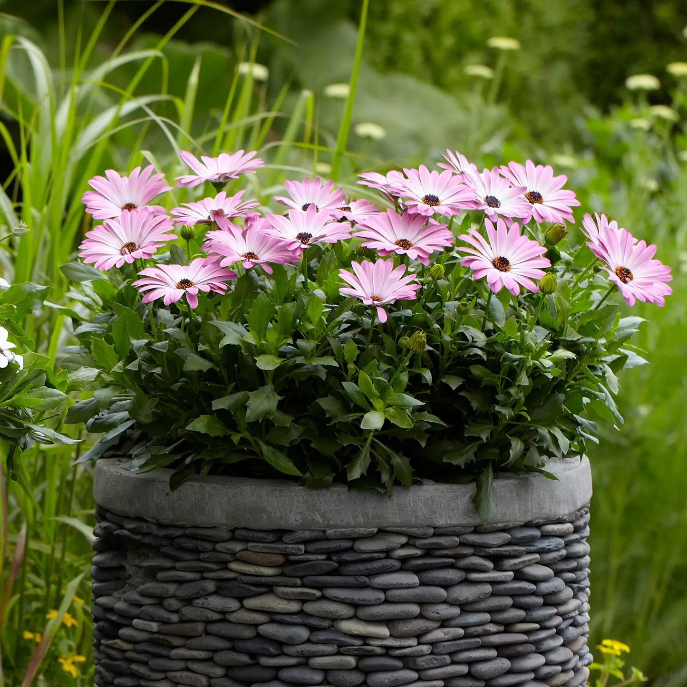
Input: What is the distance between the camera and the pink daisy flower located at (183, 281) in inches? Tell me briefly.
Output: About 35.9 in from the camera.
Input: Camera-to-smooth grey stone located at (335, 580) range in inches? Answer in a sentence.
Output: The smooth grey stone located at (335, 580) sits about 35.9 in away.
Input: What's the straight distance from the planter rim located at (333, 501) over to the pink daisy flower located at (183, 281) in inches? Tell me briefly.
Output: Roughly 7.4 in.
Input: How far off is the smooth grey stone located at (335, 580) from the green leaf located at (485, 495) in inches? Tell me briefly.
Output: 4.8 in or so.
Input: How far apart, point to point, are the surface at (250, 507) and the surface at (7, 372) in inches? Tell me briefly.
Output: Looks like 7.6 in.
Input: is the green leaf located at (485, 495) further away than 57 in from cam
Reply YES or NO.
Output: NO
